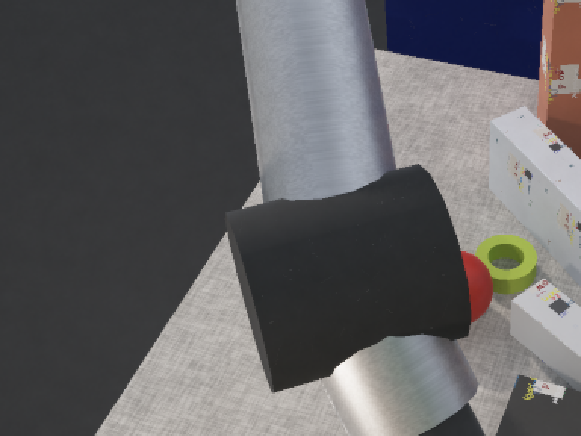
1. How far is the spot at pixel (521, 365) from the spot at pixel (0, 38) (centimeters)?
217.9 centimeters
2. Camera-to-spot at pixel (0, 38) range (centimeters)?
283.2 centimeters
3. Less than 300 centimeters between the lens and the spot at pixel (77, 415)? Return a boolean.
true
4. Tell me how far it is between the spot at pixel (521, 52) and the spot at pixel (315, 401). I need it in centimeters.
60.1 centimeters
